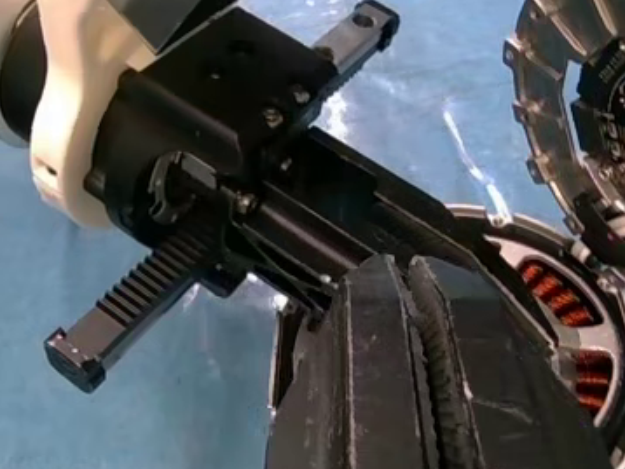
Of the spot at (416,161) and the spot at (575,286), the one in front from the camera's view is the spot at (575,286).
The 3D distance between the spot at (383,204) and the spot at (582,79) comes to 5.1 centimeters.
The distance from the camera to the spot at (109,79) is 14.1 centimeters.
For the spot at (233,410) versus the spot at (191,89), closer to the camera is the spot at (191,89).
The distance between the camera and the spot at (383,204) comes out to 15.4 centimeters.
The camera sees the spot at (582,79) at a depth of 14.6 centimeters.
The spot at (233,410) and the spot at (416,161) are 11.4 centimeters apart.
